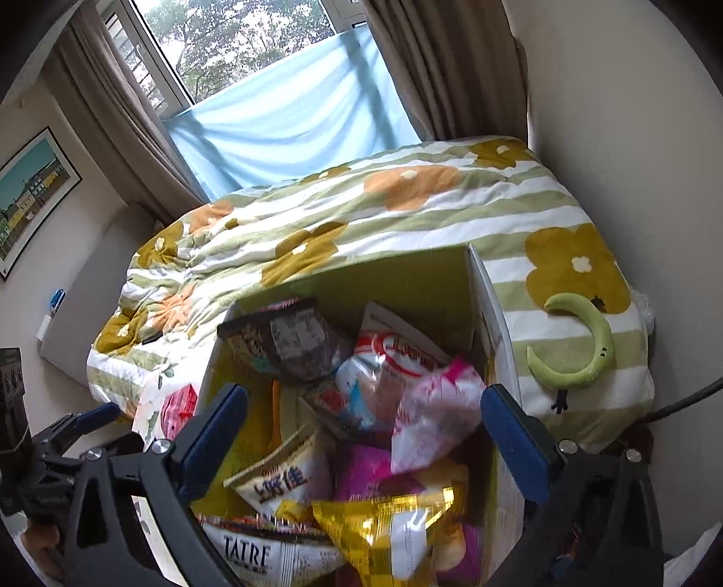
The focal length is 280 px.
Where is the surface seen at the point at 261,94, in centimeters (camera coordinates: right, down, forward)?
(-49.4, -103.5, 97.8)

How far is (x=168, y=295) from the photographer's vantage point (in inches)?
38.30

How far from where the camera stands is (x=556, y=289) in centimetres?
45.1

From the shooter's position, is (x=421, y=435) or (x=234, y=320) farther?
(x=234, y=320)

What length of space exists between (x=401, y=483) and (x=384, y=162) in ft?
3.464

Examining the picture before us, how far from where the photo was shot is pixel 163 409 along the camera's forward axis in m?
0.296

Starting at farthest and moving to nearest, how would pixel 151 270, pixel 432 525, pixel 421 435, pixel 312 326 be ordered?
pixel 151 270, pixel 312 326, pixel 421 435, pixel 432 525

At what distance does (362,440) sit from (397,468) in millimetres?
58

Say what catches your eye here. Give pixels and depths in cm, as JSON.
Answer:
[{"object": "gold packet", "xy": [393, 528], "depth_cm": 11.4}, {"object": "green crescent cushion", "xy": [583, 343], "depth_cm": 37.6}, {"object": "box", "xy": [406, 280], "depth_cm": 24.3}, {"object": "blurred pink-white packet", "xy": [434, 415], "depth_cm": 16.9}]

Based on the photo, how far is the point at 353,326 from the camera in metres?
0.282

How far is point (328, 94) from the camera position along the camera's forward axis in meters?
1.011

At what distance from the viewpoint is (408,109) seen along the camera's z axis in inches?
38.27

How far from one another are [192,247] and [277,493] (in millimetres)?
1217

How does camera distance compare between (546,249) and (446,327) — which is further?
(546,249)

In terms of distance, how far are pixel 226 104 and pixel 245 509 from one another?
5.144 feet

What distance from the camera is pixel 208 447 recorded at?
0.233ft

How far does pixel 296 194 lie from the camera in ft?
3.330

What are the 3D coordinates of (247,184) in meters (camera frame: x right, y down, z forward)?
(-0.672, -0.716, 1.392)
